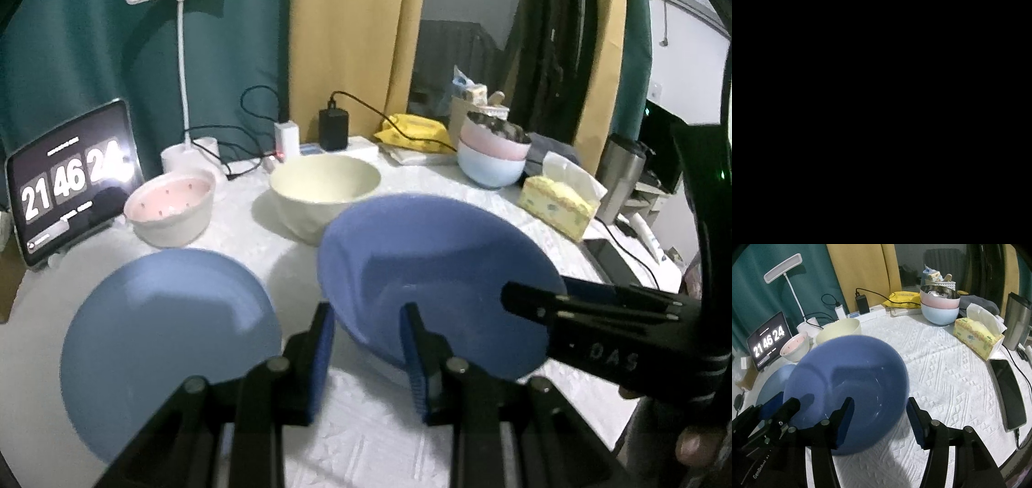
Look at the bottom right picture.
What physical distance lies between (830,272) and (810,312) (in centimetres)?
18.0

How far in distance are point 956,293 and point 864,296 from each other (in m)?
0.297

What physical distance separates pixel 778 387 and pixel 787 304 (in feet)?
1.153

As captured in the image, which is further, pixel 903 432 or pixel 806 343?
pixel 806 343

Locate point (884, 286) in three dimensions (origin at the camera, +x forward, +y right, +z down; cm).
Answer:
(38.7, 1.3, -30.5)

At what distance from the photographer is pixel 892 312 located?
0.398 metres

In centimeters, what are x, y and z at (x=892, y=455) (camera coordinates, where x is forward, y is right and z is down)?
(13.2, 1.5, 12.4)

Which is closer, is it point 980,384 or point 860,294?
point 980,384

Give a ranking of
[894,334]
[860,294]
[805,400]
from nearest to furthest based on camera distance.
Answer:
[805,400], [894,334], [860,294]

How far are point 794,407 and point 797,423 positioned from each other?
0.026m

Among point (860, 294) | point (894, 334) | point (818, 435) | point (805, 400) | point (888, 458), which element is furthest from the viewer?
point (860, 294)

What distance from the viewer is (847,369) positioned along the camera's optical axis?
0.197 meters

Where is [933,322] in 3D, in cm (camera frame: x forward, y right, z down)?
(30.2, 14.8, -12.4)

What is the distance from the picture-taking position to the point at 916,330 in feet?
1.036

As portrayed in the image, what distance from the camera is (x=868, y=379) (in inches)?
7.59

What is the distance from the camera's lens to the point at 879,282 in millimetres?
369

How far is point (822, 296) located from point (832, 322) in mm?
125

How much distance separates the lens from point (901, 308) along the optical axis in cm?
39.5

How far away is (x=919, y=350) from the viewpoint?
0.260 metres

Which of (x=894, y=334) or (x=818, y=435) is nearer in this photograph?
(x=818, y=435)

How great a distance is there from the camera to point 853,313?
430mm

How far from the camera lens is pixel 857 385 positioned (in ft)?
0.644

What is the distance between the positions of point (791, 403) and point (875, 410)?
0.387ft
